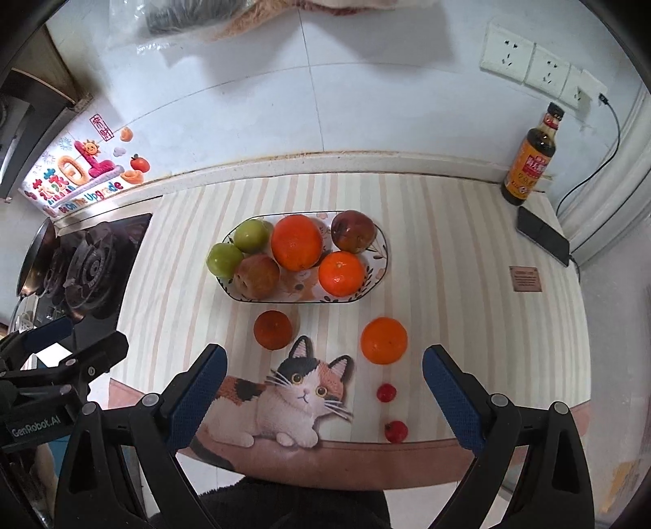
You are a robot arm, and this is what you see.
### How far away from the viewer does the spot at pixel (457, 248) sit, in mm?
Approximately 387 mm.

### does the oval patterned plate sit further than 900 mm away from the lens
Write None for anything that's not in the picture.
No.

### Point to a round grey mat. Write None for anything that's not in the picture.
None

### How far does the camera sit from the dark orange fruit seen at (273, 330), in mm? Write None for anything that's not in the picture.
Approximately 320 mm.

